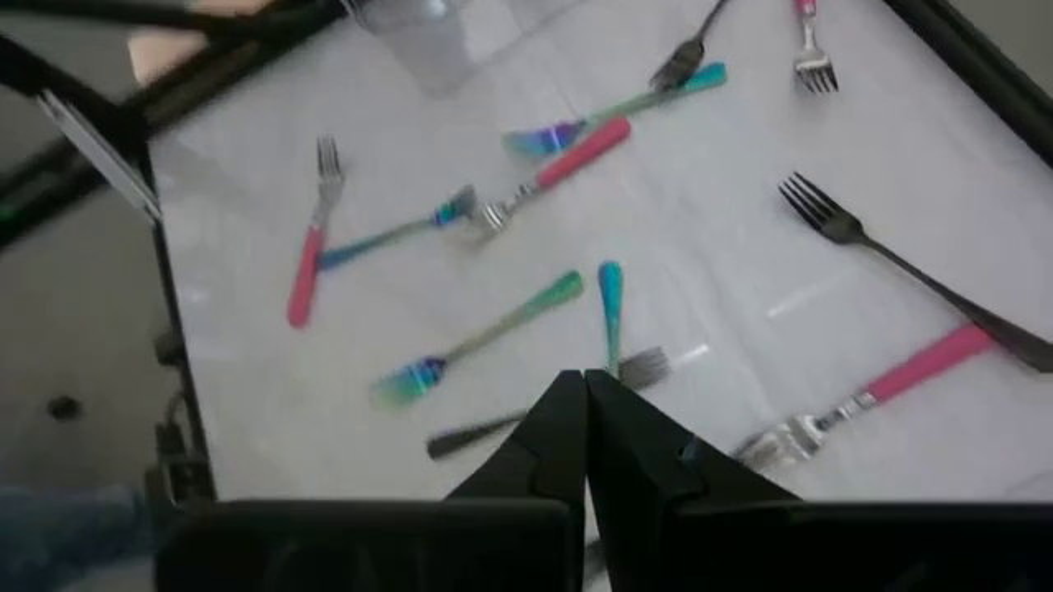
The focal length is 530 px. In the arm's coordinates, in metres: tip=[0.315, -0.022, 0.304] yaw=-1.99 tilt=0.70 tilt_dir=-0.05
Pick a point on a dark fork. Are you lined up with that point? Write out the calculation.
Dark fork: pixel (825, 214)
Where the gripper would land if lowered straight down: (665, 436)
Error right in the image ≈ 0.129 m
Error up in the image ≈ 0.162 m
Image right, in the arm's axes = (cos(yaw), sin(yaw)) = (cos(-1.99), sin(-1.99)) = (-0.407, -0.913)
Image up, in the arm's axes = (-sin(yaw), cos(yaw)) = (0.913, -0.407)
Move = error right × image right + error up × image up = 0.129 × (-0.407, -0.913) + 0.162 × (0.913, -0.407) = (0.095, -0.184) m
Target = tip + move = (0.315, -0.022) + (0.095, -0.184) = (0.410, -0.206) m
Distance to move = √(0.095² + (-0.184)²) = 0.207 m
Lined up (within 0.02 m)? 0.207 ≥ 0.02, so no
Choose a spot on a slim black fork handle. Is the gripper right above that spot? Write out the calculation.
Slim black fork handle: pixel (1022, 344)
Where the gripper would land if lowered straight down: (665, 436)
Error right in the image ≈ 0.229 m
Error up in the image ≈ 0.055 m
Image right, in the arm's axes = (cos(yaw), sin(yaw)) = (cos(-1.99), sin(-1.99)) = (-0.407, -0.913)
Image up, in the arm's axes = (-sin(yaw), cos(yaw)) = (0.913, -0.407)
Move = error right × image right + error up × image up = 0.229 × (-0.407, -0.913) + 0.055 × (0.913, -0.407) = (-0.043, -0.231) m
Target = tip + move = (0.315, -0.022) + (-0.043, -0.231) = (0.272, -0.253) m
Distance to move = √((-0.043)² + (-0.231)²) = 0.235 m
Lined up (within 0.02 m)? 0.235 ≥ 0.02, so no
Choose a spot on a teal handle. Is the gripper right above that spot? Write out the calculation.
Teal handle: pixel (612, 282)
Where the gripper would land if lowered straight down: (665, 436)
Error right in the image ≈ -0.034 m
Error up in the image ≈ 0.124 m
Image right, in the arm's axes = (cos(yaw), sin(yaw)) = (cos(-1.99), sin(-1.99)) = (-0.407, -0.913)
Image up, in the arm's axes = (-sin(yaw), cos(yaw)) = (0.913, -0.407)
Move = error right × image right + error up × image up = -0.034 × (-0.407, -0.913) + 0.124 × (0.913, -0.407) = (0.127, -0.019) m
Target = tip + move = (0.315, -0.022) + (0.127, -0.019) = (0.442, -0.041) m
Distance to move = √(0.127² + (-0.019)²) = 0.128 m
Lined up (within 0.02 m)? 0.128 ≥ 0.02, so no
